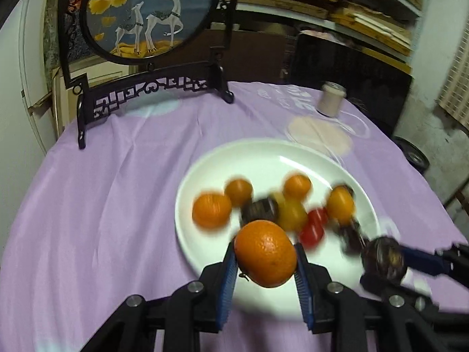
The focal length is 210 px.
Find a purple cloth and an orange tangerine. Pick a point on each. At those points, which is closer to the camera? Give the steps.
Purple cloth: at (112, 217), depth ≈ 21.5 cm
Orange tangerine: at (266, 253), depth ≈ 9.6 cm
Depths: 9.6 < 21.5
Closer to the camera: orange tangerine
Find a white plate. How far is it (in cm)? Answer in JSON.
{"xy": [264, 156], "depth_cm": 32.2}
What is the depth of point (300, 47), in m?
0.918
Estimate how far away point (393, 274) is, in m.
0.120
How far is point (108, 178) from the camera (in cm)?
25.7
